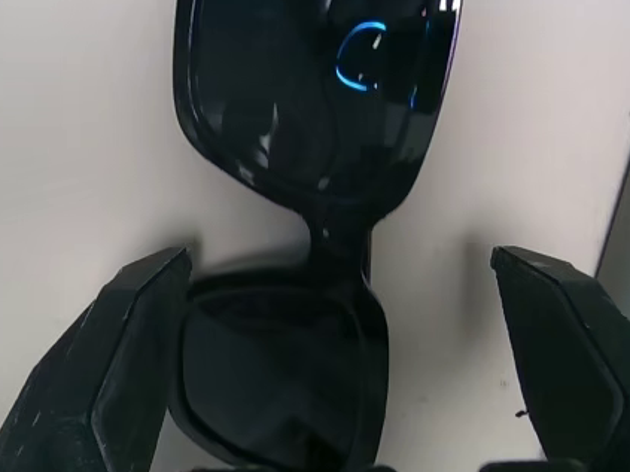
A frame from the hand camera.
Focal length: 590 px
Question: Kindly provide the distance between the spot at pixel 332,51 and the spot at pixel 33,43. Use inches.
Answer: 2 inches.

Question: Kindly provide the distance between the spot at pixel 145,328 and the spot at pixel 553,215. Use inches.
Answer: 4 inches.

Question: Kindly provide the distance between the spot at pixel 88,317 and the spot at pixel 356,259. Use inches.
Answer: 2 inches.

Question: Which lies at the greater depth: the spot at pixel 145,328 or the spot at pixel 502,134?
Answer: The spot at pixel 502,134.

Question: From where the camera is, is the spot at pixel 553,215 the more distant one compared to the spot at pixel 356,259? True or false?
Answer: True.

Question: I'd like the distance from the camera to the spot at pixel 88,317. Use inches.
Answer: 4 inches.

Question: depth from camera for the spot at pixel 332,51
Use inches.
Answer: 4 inches.

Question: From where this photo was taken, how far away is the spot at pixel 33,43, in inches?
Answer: 4 inches.

